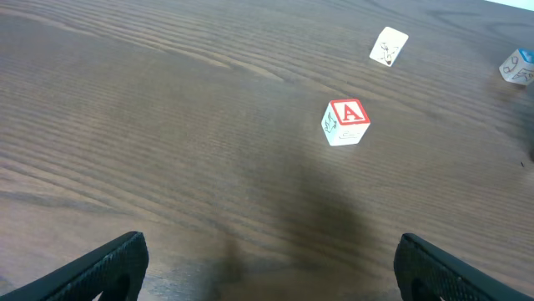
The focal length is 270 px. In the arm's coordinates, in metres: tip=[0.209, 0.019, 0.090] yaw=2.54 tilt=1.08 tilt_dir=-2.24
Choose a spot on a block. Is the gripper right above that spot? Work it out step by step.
Block: pixel (345, 123)
Where the gripper would land: (248, 292)
Offset right in the picture: about 0.075 m
Offset up in the picture: about 0.126 m
Picture right, in the arm's axes = (cos(yaw), sin(yaw)) = (cos(2.54), sin(2.54)) = (-0.824, 0.566)
Picture up, in the arm's axes = (-sin(yaw), cos(yaw)) = (-0.566, -0.824)
Move = offset right * picture right + offset up * picture up = 0.075 * (-0.824, 0.566) + 0.126 * (-0.566, -0.824) = (-0.133, -0.061) m
Target = tip + move = (0.209, 0.019) + (-0.133, -0.061) = (0.076, -0.042) m
Distance to move = sqrt((-0.133)^2 + (-0.061)^2) = 0.146 m
Lined up (within 0.02 m)? 0.146 >= 0.02, so no
